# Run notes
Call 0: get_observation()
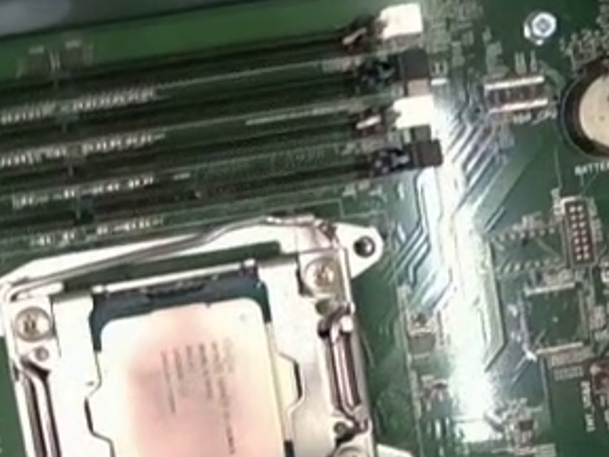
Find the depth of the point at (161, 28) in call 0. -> 203mm.
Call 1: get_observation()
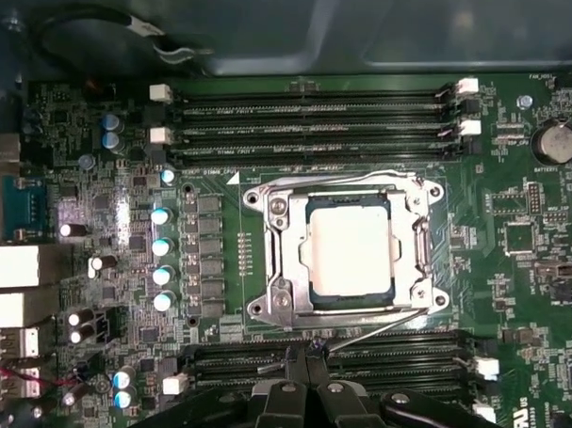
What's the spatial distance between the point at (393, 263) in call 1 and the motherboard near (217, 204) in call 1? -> 92mm.
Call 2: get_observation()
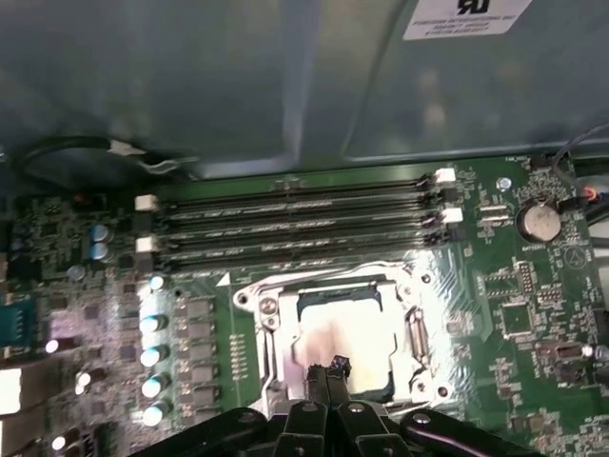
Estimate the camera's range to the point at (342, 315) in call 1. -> 189mm.
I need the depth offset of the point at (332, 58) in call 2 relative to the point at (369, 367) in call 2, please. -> -71mm.
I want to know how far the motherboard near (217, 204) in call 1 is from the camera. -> 183mm.
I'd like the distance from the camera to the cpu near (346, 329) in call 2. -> 184mm.
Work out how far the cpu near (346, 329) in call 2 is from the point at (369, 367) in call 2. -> 21mm.
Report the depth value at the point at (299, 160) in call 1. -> 190mm.
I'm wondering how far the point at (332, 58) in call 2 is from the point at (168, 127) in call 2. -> 71mm.
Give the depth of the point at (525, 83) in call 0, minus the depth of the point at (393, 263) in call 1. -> 34mm.
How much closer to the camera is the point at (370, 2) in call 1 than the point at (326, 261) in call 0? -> 66mm.
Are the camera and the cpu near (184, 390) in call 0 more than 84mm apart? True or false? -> True.
